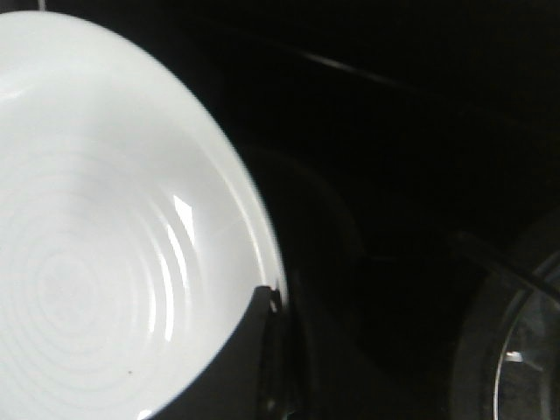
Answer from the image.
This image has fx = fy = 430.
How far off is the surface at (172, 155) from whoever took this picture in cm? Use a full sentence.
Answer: The image puts the surface at (172, 155) at a depth of 13.9 cm.
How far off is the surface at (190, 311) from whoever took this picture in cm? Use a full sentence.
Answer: The camera depth at the surface at (190, 311) is 14.3 cm.
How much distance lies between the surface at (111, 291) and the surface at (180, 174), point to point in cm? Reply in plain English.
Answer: Straight-line distance, the surface at (111, 291) to the surface at (180, 174): 4.8 cm.
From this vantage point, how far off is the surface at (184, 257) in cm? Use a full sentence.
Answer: The image puts the surface at (184, 257) at a depth of 14.2 cm.
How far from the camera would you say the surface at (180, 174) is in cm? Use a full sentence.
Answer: Measured from the camera, the surface at (180, 174) is 13.9 cm away.
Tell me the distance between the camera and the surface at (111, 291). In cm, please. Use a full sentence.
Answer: The distance from the camera to the surface at (111, 291) is 14.8 cm.
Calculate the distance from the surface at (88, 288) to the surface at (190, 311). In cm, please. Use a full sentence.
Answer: The surface at (88, 288) and the surface at (190, 311) are 3.8 cm apart.
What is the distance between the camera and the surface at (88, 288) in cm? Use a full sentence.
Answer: The distance between the lens and the surface at (88, 288) is 15.0 cm.
